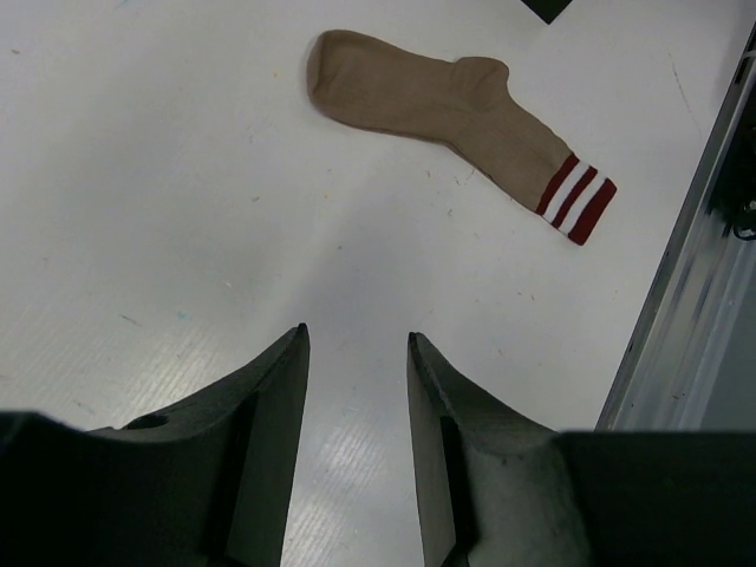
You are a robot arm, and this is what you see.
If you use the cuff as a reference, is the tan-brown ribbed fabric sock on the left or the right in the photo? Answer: Left.
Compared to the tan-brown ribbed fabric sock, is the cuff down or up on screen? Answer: Down.
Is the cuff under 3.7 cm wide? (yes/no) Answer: No.
